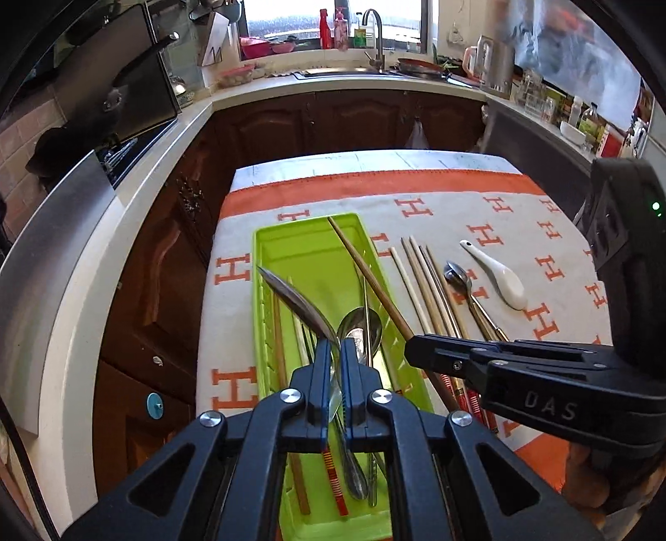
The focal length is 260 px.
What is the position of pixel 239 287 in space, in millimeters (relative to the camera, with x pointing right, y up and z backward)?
(-108, -19, -283)

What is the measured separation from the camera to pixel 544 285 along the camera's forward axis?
0.881 ft

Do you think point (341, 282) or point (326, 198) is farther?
point (326, 198)

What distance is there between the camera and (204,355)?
0.754 feet

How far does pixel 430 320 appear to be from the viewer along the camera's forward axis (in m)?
0.249

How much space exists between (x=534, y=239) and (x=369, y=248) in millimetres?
307

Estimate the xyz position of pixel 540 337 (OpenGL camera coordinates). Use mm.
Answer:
(245, -76, -221)

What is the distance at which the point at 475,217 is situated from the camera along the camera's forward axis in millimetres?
356

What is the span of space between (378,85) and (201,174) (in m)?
0.671

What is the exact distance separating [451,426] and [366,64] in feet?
5.072

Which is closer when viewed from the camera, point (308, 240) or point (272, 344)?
point (272, 344)

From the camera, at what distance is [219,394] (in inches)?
8.01

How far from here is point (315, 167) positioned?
0.467m

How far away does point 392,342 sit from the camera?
21.4cm

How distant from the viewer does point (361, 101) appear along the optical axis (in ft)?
2.564

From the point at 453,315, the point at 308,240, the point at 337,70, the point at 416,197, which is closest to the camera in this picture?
the point at 453,315

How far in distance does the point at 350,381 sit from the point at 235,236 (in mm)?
303

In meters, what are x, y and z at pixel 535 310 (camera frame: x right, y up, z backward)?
(0.254, -0.046, -0.246)

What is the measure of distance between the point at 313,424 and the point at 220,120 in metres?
0.948

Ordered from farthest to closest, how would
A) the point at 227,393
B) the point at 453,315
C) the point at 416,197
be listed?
the point at 416,197 > the point at 453,315 > the point at 227,393

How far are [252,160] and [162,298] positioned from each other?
694 millimetres

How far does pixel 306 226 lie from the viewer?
0.943 feet

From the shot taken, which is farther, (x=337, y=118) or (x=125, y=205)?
(x=337, y=118)
